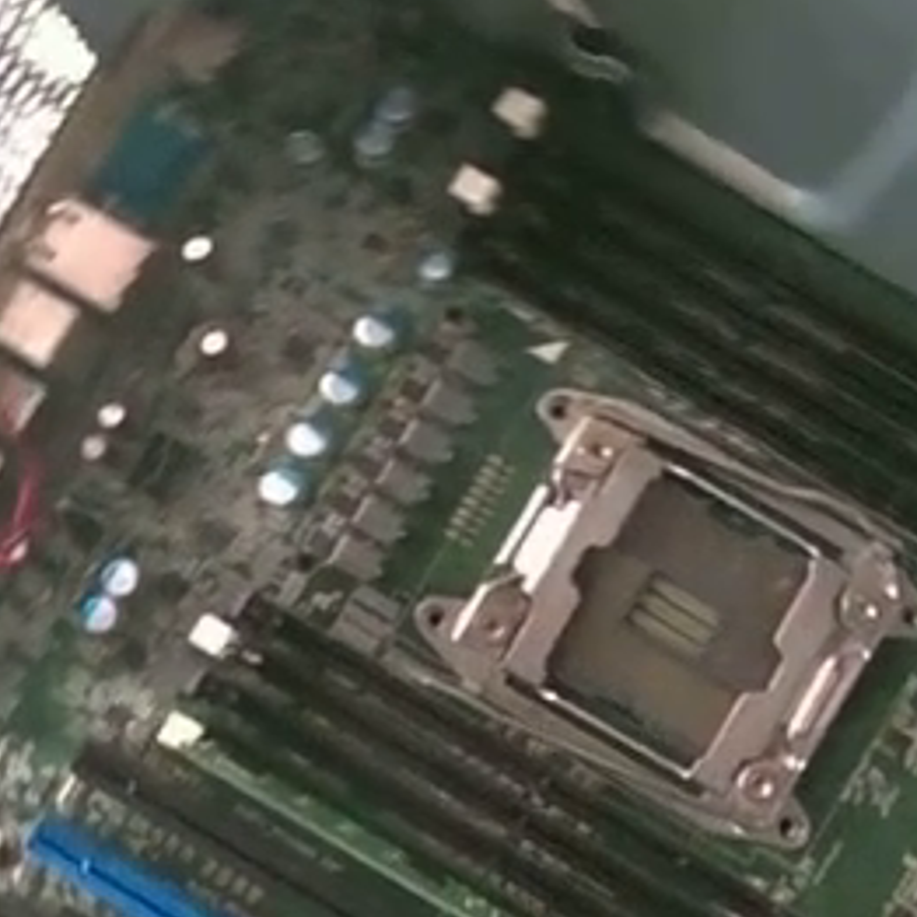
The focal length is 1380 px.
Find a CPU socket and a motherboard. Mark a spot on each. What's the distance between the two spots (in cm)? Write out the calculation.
CPU socket: at (684, 607), depth ~ 31.8 cm
Motherboard: at (565, 631), depth ~ 31.7 cm
Offset in the image plane ~ 2.8 cm
Depth offset = 31.8 - 31.7 = 0.1 cm
Total distance = sqrt(offset in the image plane**2 + depth offset**2) = sqrt(2.8**2 + 0.1**2) = 2.8 cm
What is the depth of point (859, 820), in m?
0.319
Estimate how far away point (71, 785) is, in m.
0.320
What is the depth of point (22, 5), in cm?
24.9
